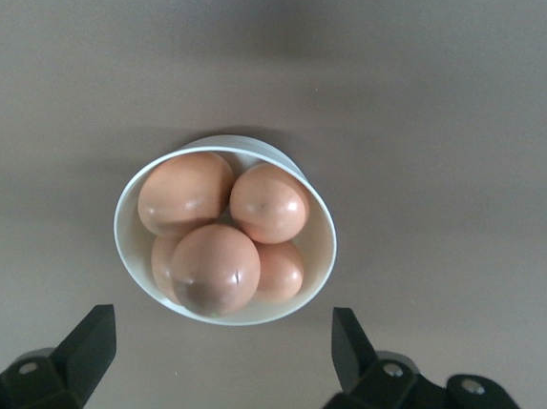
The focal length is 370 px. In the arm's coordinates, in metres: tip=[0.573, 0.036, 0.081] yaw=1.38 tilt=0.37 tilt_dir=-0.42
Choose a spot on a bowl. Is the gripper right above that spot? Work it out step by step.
Bowl: at (242, 152)
Going straight down, the gripper lands at: (231, 297)
Error right in the picture ≈ 0.003 m
Error up in the picture ≈ 0.055 m
Picture right, in the arm's axes = (cos(yaw), sin(yaw)) = (cos(1.38), sin(1.38)) = (0.190, 0.982)
Picture up, in the arm's axes = (-sin(yaw), cos(yaw)) = (-0.982, 0.190)
Move = error right · picture right + error up · picture up = 0.003 · (0.190, 0.982) + 0.055 · (-0.982, 0.190) = (-0.053, 0.013) m
Goal = tip + move = (0.573, 0.036) + (-0.053, 0.013) = (0.520, 0.049) m
Distance to move = √((-0.053)² + 0.013²) = 0.055 m
Lined up (within 0.02 m)? 0.055 ≥ 0.02, so no
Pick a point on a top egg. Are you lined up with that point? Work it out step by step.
Top egg: at (270, 203)
Going straight down, the gripper lands at: (231, 297)
Error right in the picture ≈ 0.017 m
Error up in the picture ≈ 0.036 m
Picture right, in the arm's axes = (cos(yaw), sin(yaw)) = (cos(1.38), sin(1.38)) = (0.190, 0.982)
Picture up, in the arm's axes = (-sin(yaw), cos(yaw)) = (-0.982, 0.190)
Move = error right · picture right + error up · picture up = 0.017 · (0.190, 0.982) + 0.036 · (-0.982, 0.190) = (-0.032, 0.024) m
Goal = tip + move = (0.573, 0.036) + (-0.032, 0.024) = (0.541, 0.060) m
Distance to move = √((-0.032)² + 0.024²) = 0.040 m
Lined up (within 0.02 m)? 0.040 ≥ 0.02, so no
